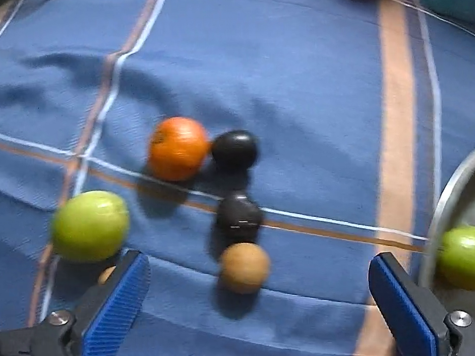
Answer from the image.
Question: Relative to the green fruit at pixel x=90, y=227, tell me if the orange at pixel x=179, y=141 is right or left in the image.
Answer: right

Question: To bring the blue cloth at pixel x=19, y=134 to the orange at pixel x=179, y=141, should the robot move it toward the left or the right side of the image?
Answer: right

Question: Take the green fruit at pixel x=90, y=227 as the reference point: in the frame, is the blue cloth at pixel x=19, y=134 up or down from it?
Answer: up

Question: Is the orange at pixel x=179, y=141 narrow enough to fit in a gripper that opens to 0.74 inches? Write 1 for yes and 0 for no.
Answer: 0

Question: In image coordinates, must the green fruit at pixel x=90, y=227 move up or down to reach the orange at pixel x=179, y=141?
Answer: up

